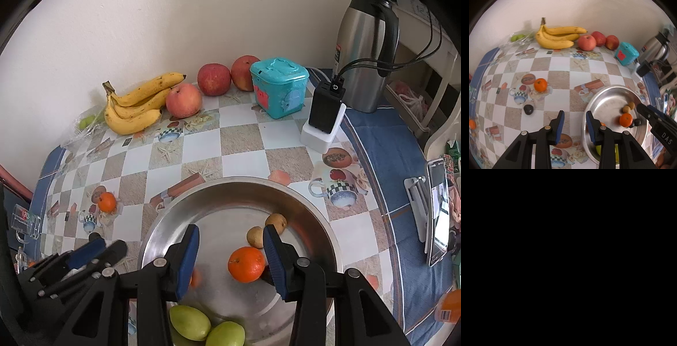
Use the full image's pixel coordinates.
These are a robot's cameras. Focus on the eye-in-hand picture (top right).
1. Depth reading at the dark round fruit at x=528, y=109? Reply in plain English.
I'd say 16.9cm.
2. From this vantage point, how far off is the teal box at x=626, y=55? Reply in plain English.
About 24.8cm.
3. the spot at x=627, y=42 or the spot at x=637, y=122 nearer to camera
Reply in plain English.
The spot at x=637, y=122 is closer.
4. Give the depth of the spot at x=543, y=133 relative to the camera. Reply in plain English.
It's 6.6cm away.
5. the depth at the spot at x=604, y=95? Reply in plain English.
Depth: 20.5cm.
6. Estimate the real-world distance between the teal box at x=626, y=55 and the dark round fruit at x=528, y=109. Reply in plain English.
38.2cm or so.
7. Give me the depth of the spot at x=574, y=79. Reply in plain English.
Roughly 23.4cm from the viewpoint.
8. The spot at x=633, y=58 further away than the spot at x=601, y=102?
Yes
